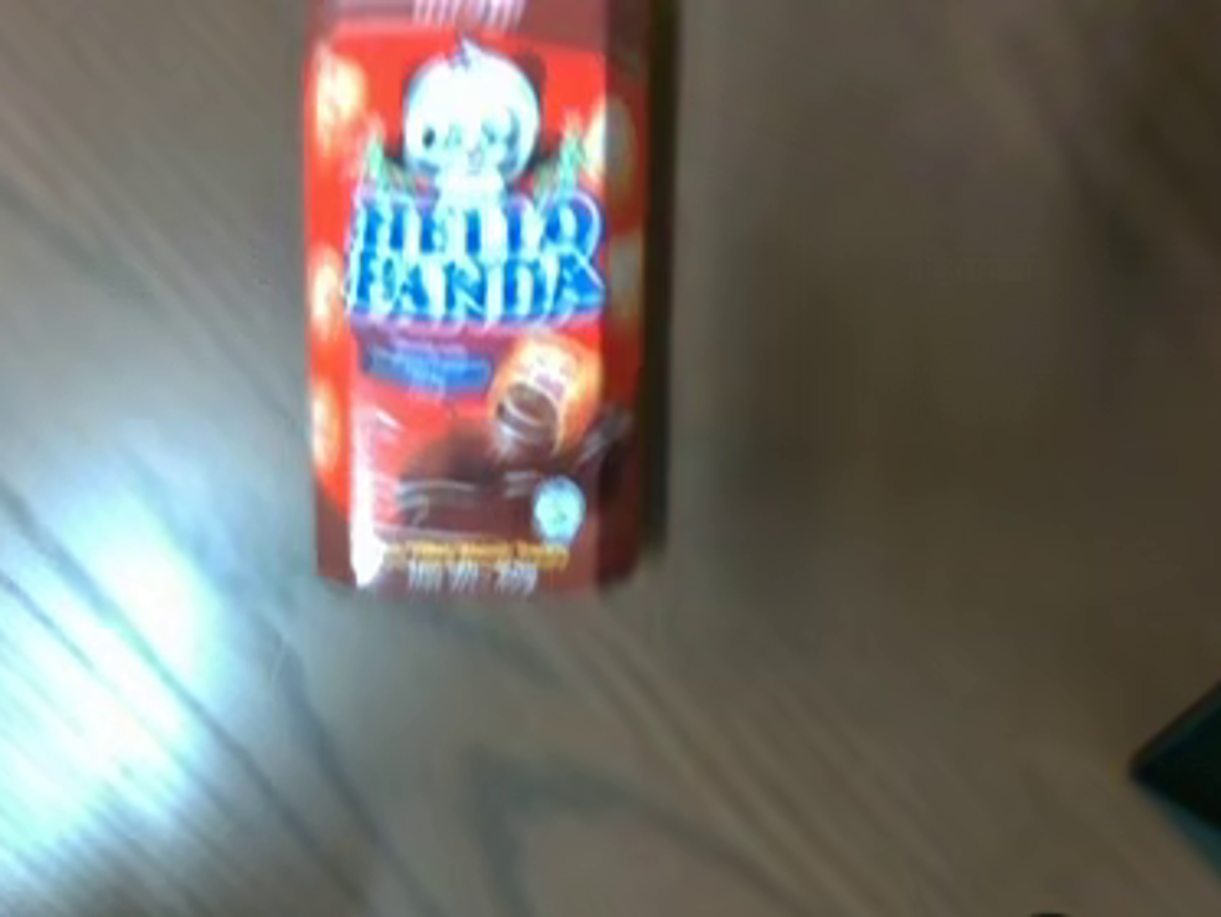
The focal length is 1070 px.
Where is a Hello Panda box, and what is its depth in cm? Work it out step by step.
Pixel: (476, 96)
Edges: (309, 298), (639, 298)
Size in the image = 639 − 309 = 330 px
True size ≈ 7.6 cm
Depth = focal length × true size ÷ size in the image = 1070 × 7.6 ÷ 330 = 24.6 cm
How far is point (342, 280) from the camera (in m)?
0.241
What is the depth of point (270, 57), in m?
0.267
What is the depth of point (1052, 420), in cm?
27.6
